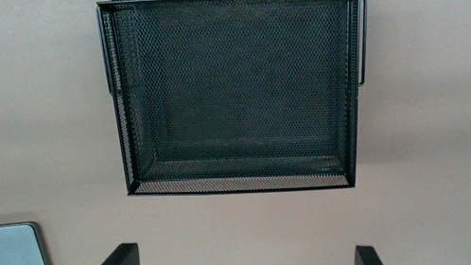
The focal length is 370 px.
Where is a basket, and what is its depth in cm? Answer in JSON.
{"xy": [235, 89], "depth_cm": 50.0}
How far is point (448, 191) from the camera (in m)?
0.57
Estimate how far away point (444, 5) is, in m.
0.49
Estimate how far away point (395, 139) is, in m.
0.54
